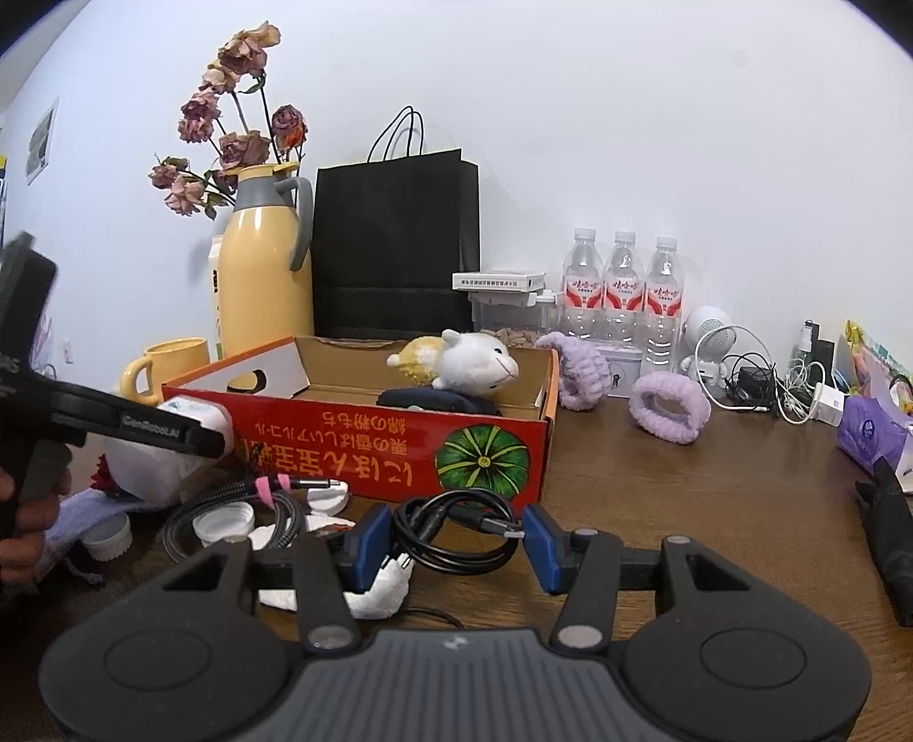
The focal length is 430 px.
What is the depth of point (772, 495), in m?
0.288
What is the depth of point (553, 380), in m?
0.327
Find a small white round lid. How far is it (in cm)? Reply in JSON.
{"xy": [109, 539], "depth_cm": 19.3}
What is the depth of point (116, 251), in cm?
89.6
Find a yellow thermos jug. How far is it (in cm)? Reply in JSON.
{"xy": [264, 256], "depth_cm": 48.4}
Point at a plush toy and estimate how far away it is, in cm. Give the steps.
Pixel: (477, 364)
Edge pixels: (449, 389), (458, 332)
Apparent size = √((458 - 449)² + (389 - 332)²) = 58 px
Real size ≈ 4.5 cm
Depth = focal length · real size / apparent size = 430 · 4.5 / 58 = 33.4 cm
